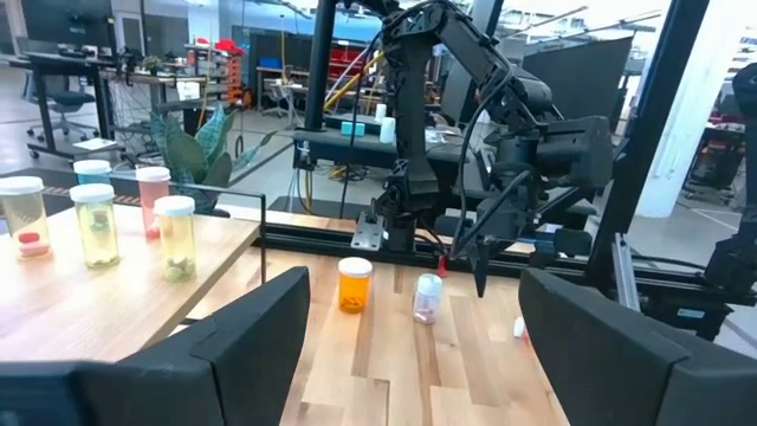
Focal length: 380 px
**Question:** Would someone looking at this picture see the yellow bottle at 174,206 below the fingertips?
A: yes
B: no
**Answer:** B

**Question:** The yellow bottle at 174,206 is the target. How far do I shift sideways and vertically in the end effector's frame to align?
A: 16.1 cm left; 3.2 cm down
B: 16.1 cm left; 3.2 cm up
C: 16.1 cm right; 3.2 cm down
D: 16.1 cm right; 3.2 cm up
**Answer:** A

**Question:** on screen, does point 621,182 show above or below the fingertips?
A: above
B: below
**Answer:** A

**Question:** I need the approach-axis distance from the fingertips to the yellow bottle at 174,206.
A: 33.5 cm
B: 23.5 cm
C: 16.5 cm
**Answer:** C

